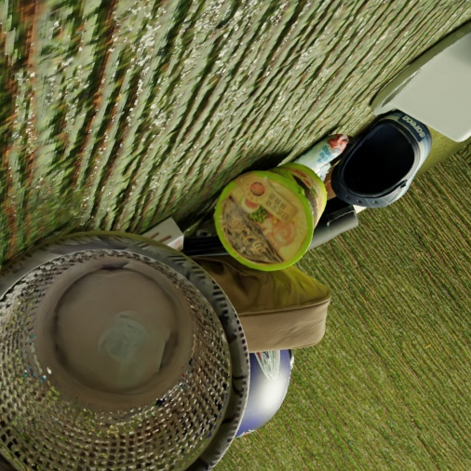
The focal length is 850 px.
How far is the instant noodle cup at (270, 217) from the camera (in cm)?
96.8
